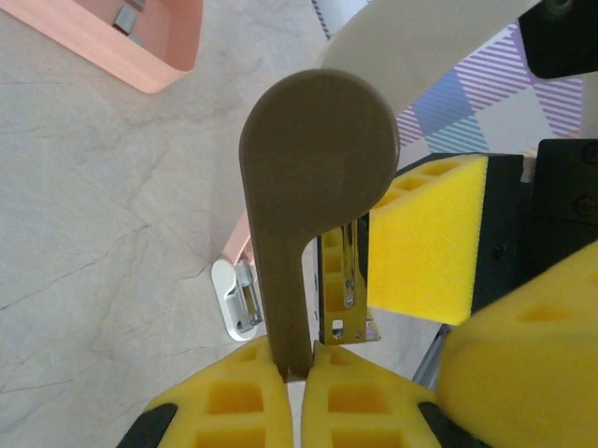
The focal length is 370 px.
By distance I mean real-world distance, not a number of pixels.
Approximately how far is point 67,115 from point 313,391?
0.837ft

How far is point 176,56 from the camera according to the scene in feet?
1.032

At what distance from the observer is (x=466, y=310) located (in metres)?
0.121

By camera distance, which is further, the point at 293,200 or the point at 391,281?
the point at 391,281

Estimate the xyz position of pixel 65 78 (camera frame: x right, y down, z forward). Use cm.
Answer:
(-15.6, -10.0, 24.8)

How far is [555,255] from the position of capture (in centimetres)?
11.7

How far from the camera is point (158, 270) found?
0.838 ft

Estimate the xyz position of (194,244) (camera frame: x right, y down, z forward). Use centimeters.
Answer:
(-7.7, 1.5, 28.6)

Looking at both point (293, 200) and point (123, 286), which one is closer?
point (293, 200)

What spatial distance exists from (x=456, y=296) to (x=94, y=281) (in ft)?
0.661

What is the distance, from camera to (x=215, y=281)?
286 mm

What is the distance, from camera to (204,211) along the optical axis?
1.001 feet

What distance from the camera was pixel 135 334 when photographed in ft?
0.749

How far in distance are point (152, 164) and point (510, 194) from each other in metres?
0.244

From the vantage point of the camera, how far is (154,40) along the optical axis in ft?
1.055

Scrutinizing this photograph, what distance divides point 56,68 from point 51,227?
0.114 meters

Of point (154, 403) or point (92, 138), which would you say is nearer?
point (154, 403)
